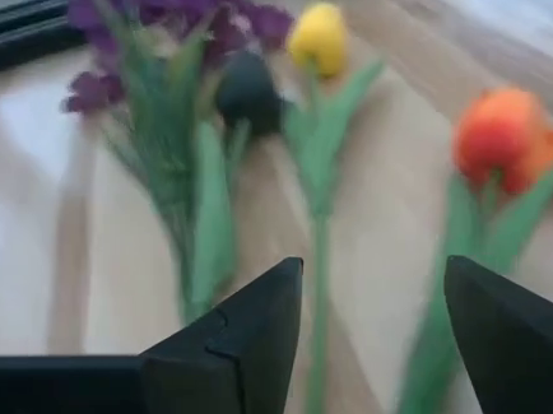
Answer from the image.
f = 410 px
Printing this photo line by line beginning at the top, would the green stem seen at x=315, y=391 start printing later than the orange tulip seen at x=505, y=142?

yes

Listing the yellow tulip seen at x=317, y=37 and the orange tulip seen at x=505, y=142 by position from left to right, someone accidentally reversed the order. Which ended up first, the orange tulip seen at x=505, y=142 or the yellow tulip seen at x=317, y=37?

the orange tulip

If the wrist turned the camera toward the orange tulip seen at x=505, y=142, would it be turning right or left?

right

